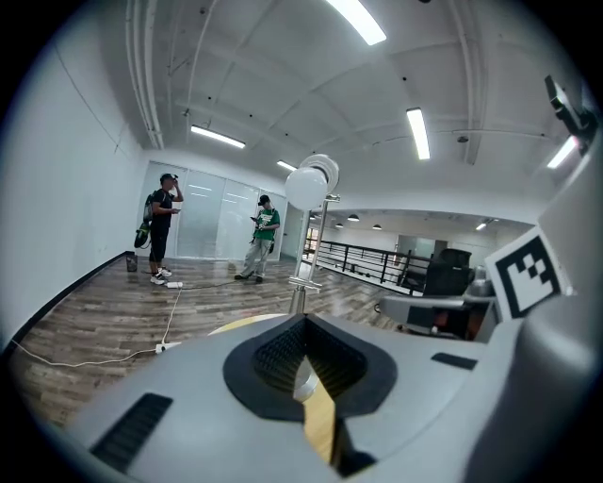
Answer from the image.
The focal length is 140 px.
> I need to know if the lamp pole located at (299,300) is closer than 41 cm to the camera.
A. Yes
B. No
A
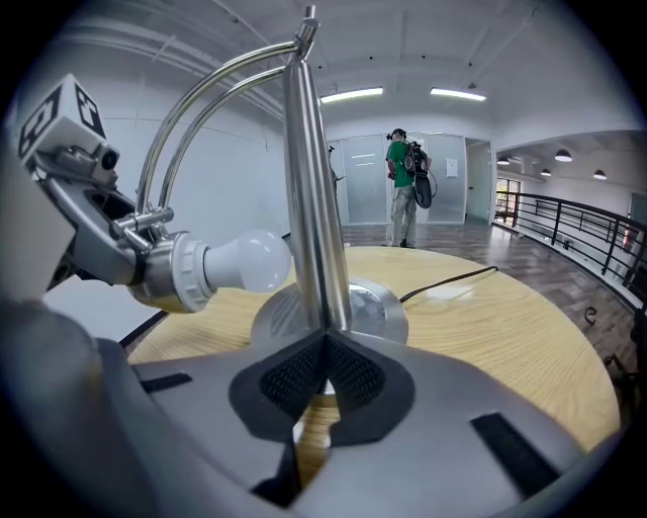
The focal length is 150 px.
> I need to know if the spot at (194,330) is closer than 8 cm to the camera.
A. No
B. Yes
A
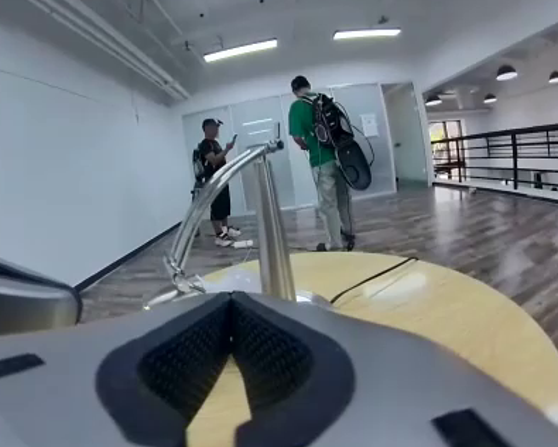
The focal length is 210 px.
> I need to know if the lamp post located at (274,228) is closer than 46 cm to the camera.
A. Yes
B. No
A
